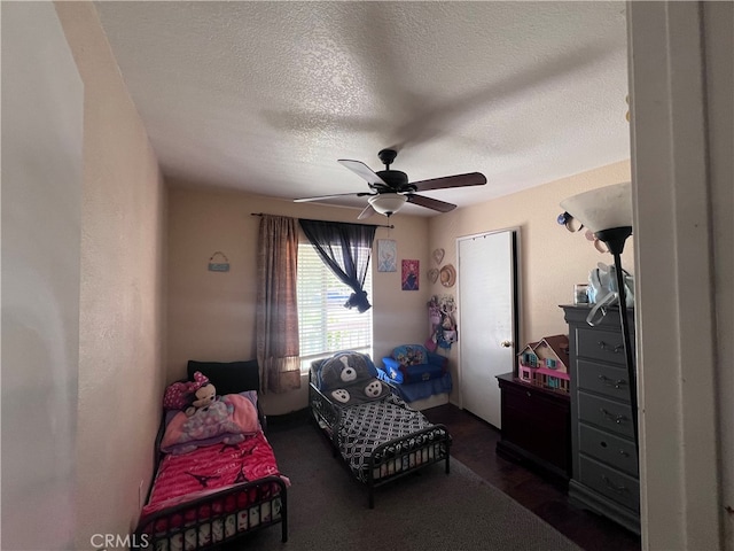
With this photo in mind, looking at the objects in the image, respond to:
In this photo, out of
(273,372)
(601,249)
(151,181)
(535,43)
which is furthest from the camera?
(273,372)

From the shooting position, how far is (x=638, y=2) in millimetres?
404

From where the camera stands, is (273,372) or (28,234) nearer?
(28,234)

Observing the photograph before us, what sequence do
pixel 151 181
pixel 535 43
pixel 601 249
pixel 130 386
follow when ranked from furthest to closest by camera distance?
pixel 601 249 → pixel 151 181 → pixel 130 386 → pixel 535 43

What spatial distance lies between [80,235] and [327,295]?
2700 mm

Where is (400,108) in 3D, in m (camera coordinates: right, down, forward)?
(0.18, -0.90, 1.57)

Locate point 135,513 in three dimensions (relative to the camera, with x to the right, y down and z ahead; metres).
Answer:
(-1.23, 1.27, 1.55)

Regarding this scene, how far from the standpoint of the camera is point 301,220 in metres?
3.29

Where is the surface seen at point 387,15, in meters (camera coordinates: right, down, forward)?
(0.07, -0.92, 1.03)

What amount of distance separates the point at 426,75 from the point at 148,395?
2.47 m

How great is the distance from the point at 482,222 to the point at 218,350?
10.6 feet

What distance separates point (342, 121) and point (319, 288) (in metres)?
2.11

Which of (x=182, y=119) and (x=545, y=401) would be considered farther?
(x=545, y=401)

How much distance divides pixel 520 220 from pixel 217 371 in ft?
11.1

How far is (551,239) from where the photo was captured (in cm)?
274

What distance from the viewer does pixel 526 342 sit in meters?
2.94

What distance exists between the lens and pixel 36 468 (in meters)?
0.62

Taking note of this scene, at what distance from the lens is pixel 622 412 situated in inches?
72.9

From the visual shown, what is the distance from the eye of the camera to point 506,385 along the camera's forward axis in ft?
8.55

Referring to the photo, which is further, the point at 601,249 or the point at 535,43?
the point at 601,249

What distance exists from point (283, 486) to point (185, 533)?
52 centimetres

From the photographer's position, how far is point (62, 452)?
74 centimetres

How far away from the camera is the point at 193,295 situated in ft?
9.45
